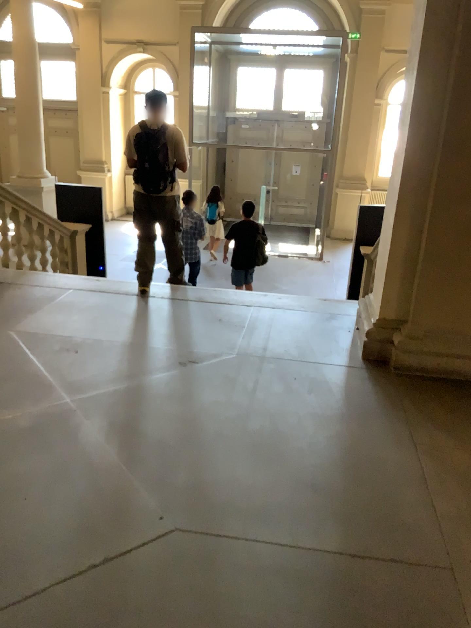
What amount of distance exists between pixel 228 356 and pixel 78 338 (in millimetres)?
1050

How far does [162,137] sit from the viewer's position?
4445 mm

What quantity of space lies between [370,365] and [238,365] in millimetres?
871

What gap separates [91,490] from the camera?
2193mm

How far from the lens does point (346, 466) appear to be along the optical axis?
8.02ft

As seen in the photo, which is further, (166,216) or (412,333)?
(166,216)

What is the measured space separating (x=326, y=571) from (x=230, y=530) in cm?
39

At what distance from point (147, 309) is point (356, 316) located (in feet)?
5.52

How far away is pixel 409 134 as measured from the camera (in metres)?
3.14

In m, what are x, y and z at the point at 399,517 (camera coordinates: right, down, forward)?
(0.67, 0.85, 2.13)

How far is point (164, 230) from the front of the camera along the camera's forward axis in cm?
476

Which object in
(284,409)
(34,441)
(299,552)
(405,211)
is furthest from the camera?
(405,211)

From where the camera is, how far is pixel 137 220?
474 cm

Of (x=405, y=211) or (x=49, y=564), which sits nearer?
(x=49, y=564)

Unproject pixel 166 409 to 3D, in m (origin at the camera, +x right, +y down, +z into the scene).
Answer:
(-0.37, 0.55, 2.85)

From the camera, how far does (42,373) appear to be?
3145 millimetres

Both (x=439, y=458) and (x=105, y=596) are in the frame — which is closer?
(x=105, y=596)

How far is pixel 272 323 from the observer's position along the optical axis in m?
4.11

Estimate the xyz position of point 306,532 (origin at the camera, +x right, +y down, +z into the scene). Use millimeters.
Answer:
(278, 867, 2033)

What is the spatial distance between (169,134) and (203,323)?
1668 millimetres

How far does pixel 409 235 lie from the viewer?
3.30 m

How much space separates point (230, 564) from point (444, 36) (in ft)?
9.47

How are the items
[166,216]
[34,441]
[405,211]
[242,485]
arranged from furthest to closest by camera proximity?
1. [166,216]
2. [405,211]
3. [34,441]
4. [242,485]
